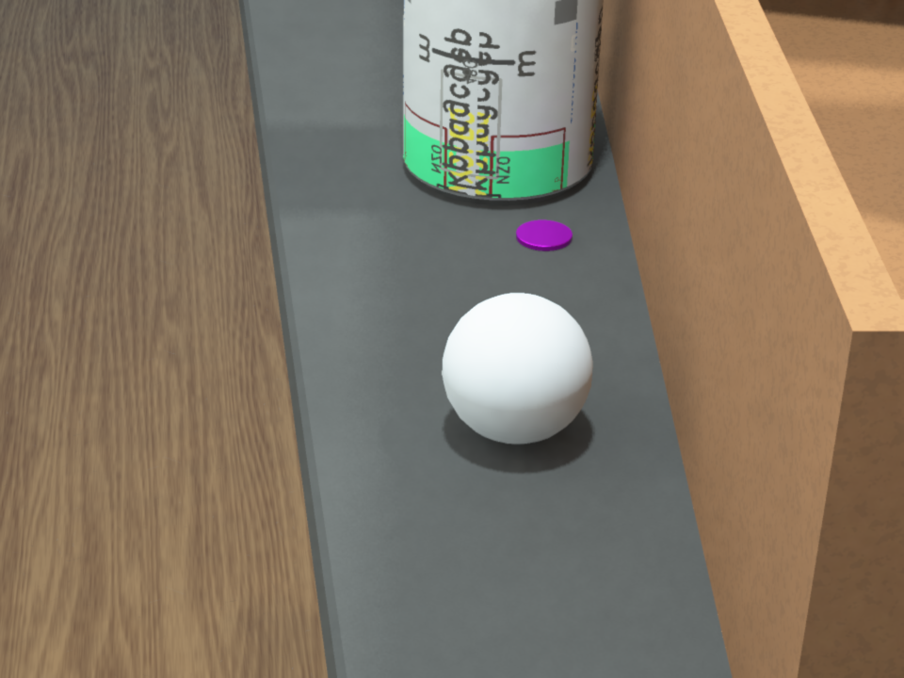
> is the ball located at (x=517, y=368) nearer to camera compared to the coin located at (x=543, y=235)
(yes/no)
yes
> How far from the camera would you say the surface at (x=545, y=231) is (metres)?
0.567m
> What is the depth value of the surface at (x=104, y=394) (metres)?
2.138m
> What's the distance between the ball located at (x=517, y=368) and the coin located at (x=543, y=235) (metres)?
0.130m
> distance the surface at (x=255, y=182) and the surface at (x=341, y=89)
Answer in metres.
1.997m
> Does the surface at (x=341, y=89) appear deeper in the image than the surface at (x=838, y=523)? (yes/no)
yes
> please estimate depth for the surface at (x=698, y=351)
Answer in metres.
0.438m
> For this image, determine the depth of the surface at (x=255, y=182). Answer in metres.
2.643m
